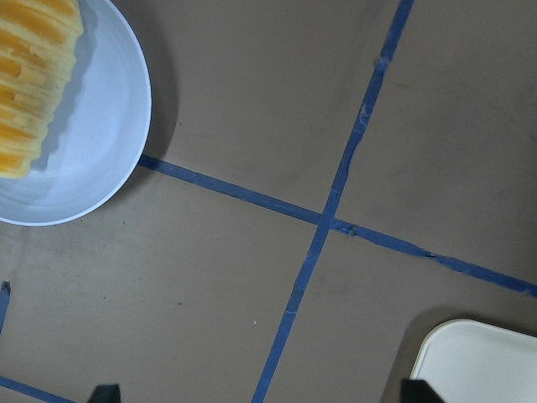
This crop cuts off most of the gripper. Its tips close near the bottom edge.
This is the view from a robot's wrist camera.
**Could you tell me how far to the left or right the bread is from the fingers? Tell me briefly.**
16.5 cm left, approximately.

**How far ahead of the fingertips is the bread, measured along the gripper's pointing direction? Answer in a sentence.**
I'd say 19.0 cm.

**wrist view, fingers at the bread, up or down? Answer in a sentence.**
Nudge it up.

